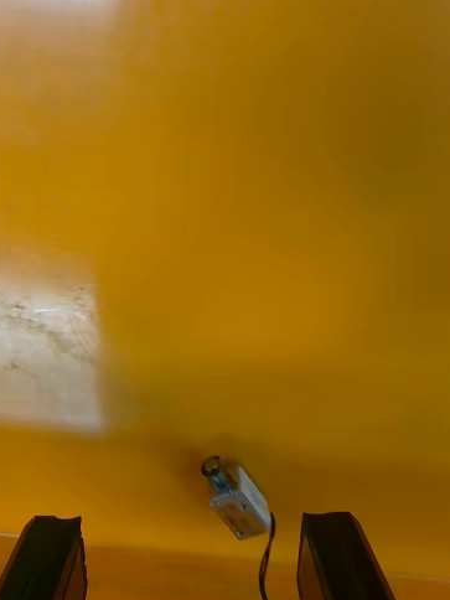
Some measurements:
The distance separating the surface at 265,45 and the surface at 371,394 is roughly 8.8 cm.
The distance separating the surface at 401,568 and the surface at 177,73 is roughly 17.2 cm.
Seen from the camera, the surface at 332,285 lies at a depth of 11.4 cm.
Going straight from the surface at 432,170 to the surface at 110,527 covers 14.0 cm.
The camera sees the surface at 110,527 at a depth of 15.7 cm.
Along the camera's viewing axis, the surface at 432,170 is 10.1 cm out.
